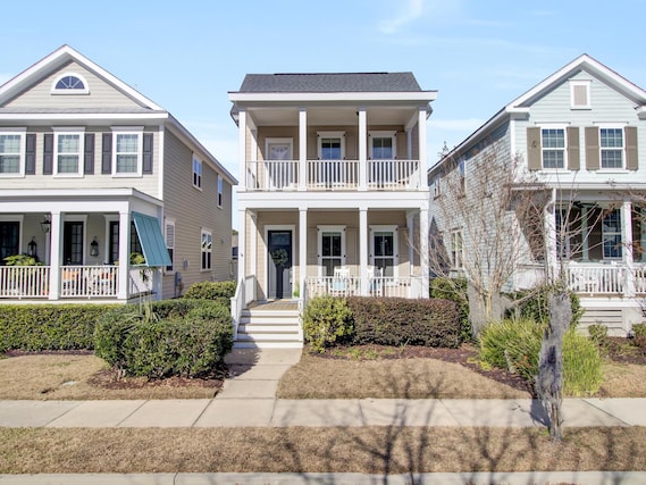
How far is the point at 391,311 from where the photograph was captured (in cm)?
970

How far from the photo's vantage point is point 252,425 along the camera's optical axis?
521 cm

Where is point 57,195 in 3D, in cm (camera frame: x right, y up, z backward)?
(-724, 127, -1070)

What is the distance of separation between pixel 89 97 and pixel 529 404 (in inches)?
621

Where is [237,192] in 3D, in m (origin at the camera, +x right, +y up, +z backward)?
(-2.56, 1.50, -11.90)

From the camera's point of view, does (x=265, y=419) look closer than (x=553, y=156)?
Yes

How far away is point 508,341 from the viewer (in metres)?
7.65

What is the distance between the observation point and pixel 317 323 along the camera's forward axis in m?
9.34

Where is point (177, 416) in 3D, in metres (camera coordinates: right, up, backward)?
(-2.03, -2.42, -5.52)

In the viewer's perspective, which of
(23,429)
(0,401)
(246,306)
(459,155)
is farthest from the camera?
(459,155)

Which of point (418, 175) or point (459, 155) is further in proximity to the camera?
point (459, 155)

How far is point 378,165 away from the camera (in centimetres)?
1294

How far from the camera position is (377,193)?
11.9 metres

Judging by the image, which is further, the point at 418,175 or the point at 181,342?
the point at 418,175

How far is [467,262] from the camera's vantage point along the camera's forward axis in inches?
398

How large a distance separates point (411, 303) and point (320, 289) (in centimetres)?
309

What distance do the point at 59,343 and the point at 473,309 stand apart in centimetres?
1015

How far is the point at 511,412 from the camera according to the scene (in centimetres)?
572

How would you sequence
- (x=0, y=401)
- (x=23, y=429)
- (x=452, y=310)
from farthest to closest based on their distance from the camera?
(x=452, y=310), (x=0, y=401), (x=23, y=429)

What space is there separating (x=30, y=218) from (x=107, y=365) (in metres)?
8.94

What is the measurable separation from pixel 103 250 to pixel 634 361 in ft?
50.2

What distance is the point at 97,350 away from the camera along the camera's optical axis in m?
6.98

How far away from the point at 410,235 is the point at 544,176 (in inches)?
179
